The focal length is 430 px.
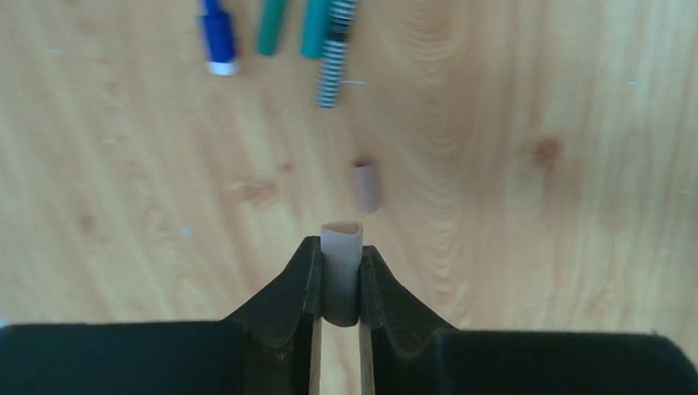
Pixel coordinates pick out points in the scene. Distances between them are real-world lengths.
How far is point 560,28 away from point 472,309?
0.539 feet

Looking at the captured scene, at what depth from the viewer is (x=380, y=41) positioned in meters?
0.205

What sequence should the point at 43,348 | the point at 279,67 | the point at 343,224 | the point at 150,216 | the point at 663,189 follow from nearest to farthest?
the point at 43,348
the point at 343,224
the point at 663,189
the point at 279,67
the point at 150,216

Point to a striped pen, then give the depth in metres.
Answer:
[337,47], 0.206 metres

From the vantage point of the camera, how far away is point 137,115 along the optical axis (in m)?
0.278

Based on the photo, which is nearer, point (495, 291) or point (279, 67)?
point (279, 67)

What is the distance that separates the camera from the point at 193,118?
0.866 feet

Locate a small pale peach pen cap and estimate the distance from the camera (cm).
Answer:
(343,269), 12.3 cm

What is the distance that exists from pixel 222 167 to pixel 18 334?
0.821 feet

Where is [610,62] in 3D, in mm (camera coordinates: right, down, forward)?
(109, -56, 178)

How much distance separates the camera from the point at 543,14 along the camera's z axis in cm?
17.8

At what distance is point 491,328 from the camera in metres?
0.267

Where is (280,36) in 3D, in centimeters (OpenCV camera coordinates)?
(-3.5, -8.2, 21.8)

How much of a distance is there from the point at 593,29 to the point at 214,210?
0.241 m

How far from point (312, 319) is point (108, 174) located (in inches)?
11.46

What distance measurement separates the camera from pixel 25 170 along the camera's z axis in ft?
1.143

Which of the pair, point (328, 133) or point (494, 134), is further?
point (328, 133)

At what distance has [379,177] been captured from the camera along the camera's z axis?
24.2 centimetres

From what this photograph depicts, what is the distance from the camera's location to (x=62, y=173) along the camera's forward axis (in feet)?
1.097
